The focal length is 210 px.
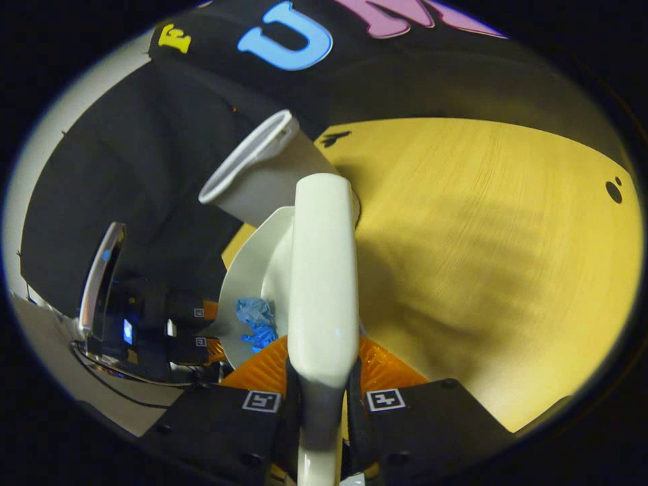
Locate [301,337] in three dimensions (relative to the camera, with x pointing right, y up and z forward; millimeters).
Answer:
(-11, -52, 91)

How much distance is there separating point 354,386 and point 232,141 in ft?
2.926

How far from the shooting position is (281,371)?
8.2cm

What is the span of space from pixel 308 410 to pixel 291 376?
3.2 cm

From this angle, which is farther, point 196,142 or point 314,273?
point 196,142

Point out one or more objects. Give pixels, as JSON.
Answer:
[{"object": "blue paper", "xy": [256, 320]}, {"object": "dustpan", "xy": [254, 277]}, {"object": "wooden tabletop", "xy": [493, 256]}]

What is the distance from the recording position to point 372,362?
0.091 m

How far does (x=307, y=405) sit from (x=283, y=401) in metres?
0.037

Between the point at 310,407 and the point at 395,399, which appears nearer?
the point at 395,399

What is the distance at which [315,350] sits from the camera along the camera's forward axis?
8.7 cm

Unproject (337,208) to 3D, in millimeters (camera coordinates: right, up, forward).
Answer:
(8, 24, 124)

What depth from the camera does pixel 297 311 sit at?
9.7 cm

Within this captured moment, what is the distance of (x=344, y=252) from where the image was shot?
0.365ft

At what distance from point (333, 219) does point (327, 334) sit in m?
0.073

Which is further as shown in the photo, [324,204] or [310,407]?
[324,204]

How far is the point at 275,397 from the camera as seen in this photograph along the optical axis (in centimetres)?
5.5

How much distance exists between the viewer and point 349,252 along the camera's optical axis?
11.2 cm

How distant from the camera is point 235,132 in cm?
63.3
